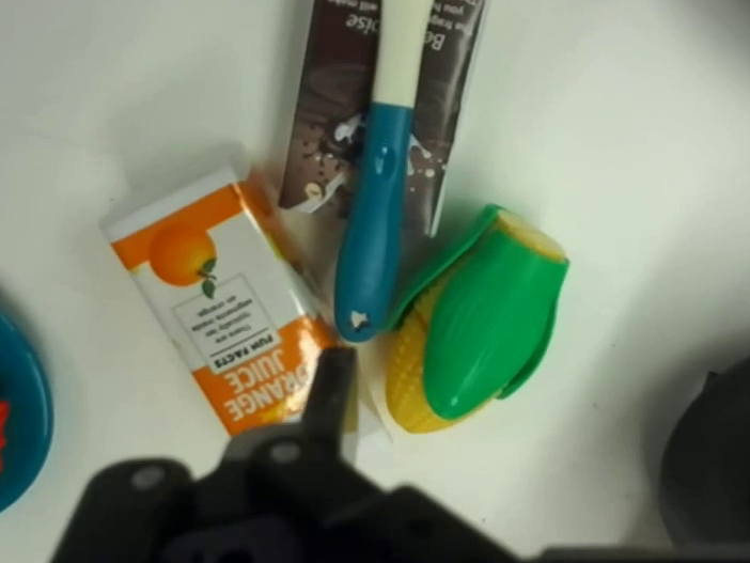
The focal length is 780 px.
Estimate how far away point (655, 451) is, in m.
0.29
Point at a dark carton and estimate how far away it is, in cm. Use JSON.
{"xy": [325, 92], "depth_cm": 21.7}
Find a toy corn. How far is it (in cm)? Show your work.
Location: (491, 326)
Edge pixels: (404, 430), (540, 230)
Span in the image = sqrt((540 - 404)^2 + (430 - 230)^2) = 242 px
Real span ≈ 7.2 cm
Depth = focal length * real span / span in the image = 780 * 7.2 / 242 = 23.2 cm
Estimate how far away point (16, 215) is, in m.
0.24
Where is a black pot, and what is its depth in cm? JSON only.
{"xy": [715, 455], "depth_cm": 25.0}
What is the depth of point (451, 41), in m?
0.22
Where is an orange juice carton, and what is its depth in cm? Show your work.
Location: (196, 300)
Edge pixels: (167, 333), (286, 258)
Span in the image = sqrt((286 - 167)^2 + (333 - 258)^2) = 141 px
Real span ≈ 3.8 cm
Depth = focal length * real span / span in the image = 780 * 3.8 / 141 = 21.0 cm
